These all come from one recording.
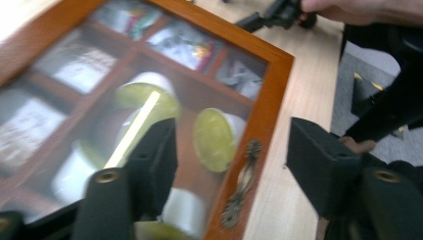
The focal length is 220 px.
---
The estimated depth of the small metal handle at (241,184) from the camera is 0.14 m.
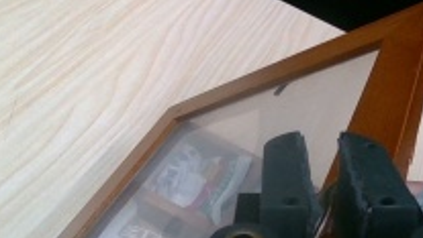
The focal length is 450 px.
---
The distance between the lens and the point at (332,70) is 0.21 m.
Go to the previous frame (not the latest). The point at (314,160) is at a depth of 0.08 m.
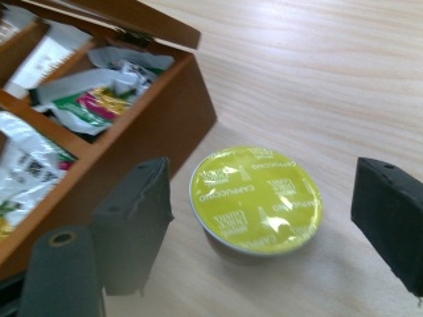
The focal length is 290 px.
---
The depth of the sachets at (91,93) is 0.15 m.
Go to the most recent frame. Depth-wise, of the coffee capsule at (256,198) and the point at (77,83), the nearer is the coffee capsule at (256,198).
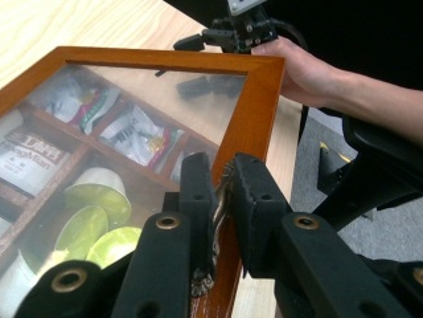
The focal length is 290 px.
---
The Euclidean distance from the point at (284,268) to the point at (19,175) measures 0.18 m.
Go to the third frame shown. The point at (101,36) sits 0.17 m from the camera.
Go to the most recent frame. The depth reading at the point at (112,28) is 0.38 m.
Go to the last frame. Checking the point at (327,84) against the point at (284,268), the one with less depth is the point at (284,268).
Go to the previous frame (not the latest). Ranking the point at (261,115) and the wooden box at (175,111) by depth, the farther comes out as the point at (261,115).
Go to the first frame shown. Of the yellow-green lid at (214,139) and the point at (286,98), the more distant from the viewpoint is the point at (286,98).
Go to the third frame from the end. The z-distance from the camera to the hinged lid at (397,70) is 0.16 m.
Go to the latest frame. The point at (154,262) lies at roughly 0.06 m from the camera.
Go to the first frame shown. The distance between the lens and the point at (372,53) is 1.57 m.
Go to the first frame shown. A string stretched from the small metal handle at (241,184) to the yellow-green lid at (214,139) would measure 0.04 m.
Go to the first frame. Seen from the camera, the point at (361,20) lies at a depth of 0.31 m.
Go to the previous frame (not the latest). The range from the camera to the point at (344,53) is 0.18 m.
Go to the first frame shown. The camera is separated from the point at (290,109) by 0.27 m.
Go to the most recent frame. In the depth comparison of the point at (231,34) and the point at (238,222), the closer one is the point at (238,222).
